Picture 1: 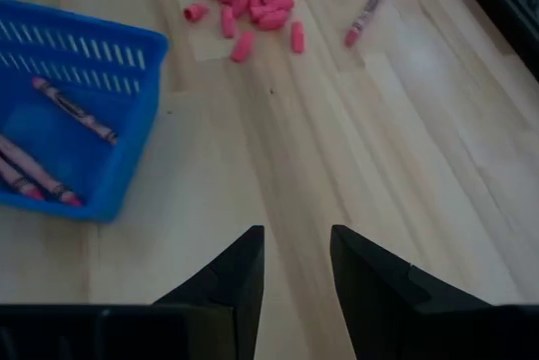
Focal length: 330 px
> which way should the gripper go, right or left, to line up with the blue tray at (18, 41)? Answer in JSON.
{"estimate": "left"}
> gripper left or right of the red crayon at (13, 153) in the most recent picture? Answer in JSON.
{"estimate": "right"}
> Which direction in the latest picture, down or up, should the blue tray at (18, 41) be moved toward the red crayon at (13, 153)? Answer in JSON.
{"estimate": "down"}
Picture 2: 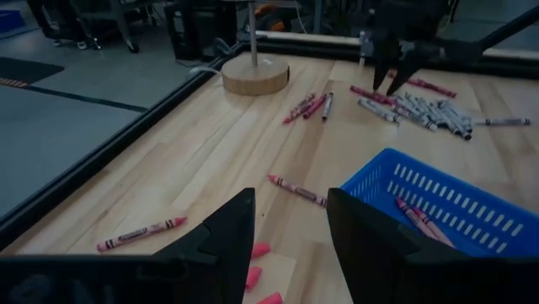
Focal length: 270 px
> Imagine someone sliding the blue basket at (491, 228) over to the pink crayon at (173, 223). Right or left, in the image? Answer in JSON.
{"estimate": "left"}
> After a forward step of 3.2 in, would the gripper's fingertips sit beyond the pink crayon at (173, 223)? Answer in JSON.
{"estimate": false}
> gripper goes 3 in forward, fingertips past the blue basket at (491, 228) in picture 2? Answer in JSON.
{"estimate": false}
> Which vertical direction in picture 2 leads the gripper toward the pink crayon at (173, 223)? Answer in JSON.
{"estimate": "down"}
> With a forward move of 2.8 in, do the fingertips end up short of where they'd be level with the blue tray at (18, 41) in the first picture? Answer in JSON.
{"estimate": true}
